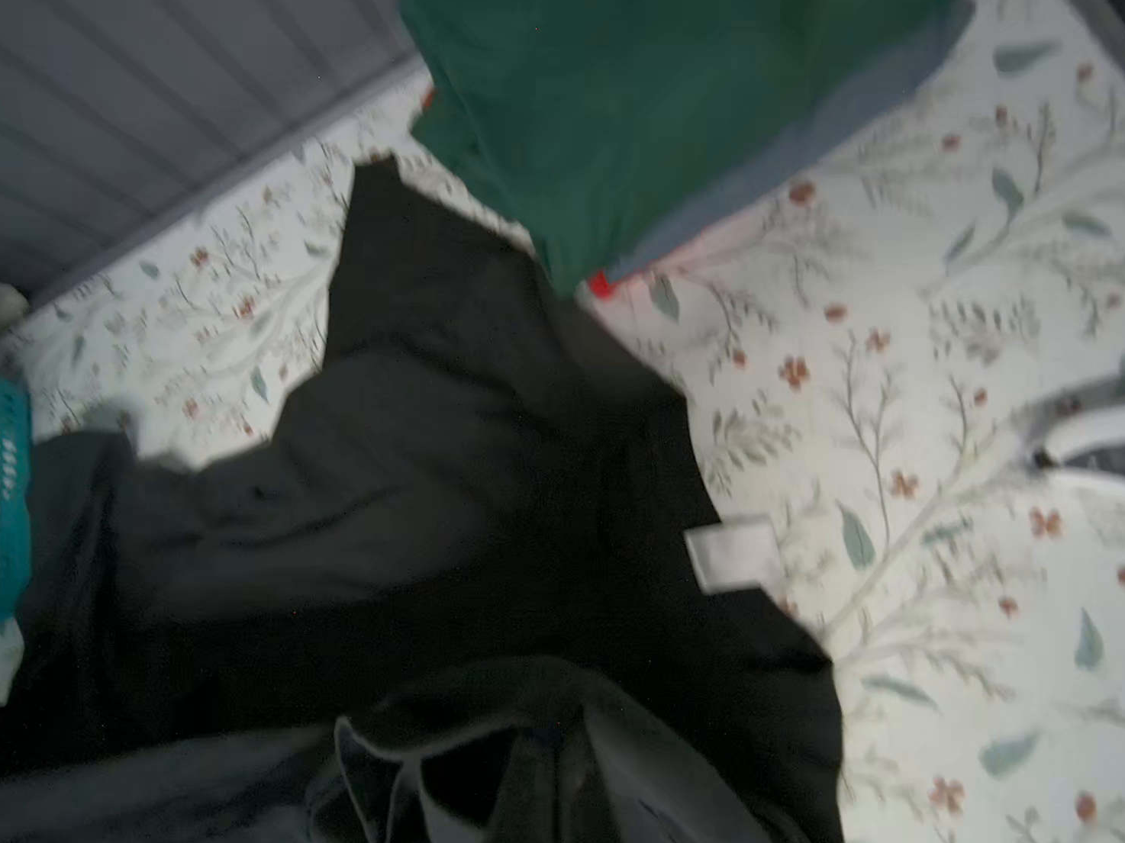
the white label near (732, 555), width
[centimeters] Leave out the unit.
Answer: 5
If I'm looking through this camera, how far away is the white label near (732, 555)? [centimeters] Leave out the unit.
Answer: 29
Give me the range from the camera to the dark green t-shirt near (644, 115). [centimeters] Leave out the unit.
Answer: 25
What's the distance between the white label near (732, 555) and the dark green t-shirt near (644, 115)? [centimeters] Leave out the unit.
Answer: 22
